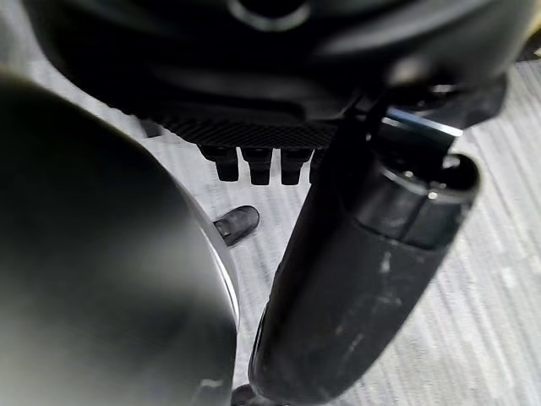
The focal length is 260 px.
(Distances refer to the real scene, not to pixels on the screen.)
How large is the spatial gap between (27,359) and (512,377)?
0.958m

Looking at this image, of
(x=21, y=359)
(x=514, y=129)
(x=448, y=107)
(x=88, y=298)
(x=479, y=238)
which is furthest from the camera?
(x=514, y=129)

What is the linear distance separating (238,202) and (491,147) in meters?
0.820

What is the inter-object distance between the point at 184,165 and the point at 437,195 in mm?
672

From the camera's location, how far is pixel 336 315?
2.57 inches

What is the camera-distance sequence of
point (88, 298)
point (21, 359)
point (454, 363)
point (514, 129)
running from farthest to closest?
1. point (514, 129)
2. point (454, 363)
3. point (88, 298)
4. point (21, 359)

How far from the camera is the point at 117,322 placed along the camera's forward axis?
0.099 meters

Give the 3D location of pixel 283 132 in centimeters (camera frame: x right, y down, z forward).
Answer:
(0.0, -2.3, 7.3)

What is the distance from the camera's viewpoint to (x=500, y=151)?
83.0 centimetres

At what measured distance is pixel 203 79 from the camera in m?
0.054

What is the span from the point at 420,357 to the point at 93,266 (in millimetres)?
745

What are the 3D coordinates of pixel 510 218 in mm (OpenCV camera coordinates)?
(679, 17, 771)

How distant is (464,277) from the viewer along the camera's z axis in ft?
2.293

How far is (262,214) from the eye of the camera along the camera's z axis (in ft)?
2.131

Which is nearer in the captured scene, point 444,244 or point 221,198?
point 444,244

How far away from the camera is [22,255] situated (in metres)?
0.086

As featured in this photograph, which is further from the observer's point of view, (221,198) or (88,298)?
(221,198)

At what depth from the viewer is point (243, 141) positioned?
0.085 metres

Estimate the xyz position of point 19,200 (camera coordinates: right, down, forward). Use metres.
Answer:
(-0.094, -0.005, 0.092)

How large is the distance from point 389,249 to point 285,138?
44 mm

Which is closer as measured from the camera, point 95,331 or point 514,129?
point 95,331

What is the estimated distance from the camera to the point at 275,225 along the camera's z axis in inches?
25.52

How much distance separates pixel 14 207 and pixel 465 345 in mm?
860
